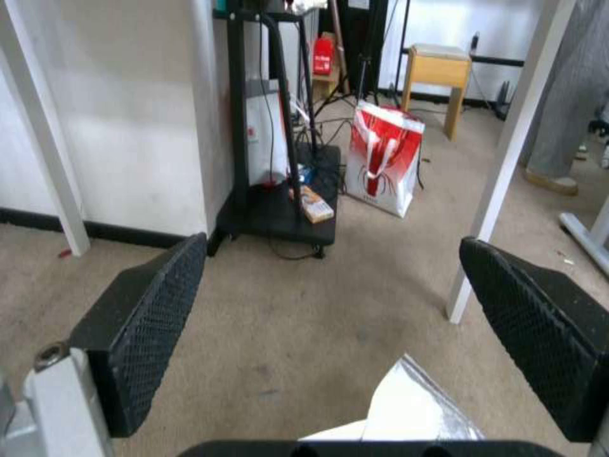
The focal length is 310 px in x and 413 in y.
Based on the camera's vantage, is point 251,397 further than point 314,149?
No

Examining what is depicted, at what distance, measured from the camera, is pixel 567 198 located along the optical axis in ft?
5.177

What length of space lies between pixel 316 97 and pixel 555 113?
1.551m

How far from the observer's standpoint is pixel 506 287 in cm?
9.5

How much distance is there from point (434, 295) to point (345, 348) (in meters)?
0.364

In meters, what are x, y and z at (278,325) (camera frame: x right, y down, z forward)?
(-0.078, 0.205, 0.871)

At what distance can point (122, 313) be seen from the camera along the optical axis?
0.230ft

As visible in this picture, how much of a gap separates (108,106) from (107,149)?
0.109 metres

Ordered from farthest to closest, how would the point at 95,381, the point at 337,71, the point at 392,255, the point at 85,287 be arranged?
1. the point at 337,71
2. the point at 392,255
3. the point at 85,287
4. the point at 95,381

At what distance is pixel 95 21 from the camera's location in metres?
0.793

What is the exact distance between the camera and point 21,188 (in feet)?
3.429

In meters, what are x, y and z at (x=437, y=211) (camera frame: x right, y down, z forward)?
(0.592, -0.060, 1.386)

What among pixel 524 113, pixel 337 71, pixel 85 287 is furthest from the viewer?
pixel 337 71

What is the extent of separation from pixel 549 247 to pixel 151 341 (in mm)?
1548

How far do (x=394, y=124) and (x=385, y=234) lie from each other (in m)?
0.332

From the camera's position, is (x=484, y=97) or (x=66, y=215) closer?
(x=66, y=215)

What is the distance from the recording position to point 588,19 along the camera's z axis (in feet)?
4.518

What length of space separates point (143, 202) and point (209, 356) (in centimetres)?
48.0

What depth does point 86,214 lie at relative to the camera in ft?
3.457

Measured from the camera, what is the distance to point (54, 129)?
3.011ft

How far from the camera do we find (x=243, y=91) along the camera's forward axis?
959 mm

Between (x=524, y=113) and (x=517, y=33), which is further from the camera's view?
(x=517, y=33)

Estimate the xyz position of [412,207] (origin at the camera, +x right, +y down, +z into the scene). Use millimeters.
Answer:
(480, -76, 1396)
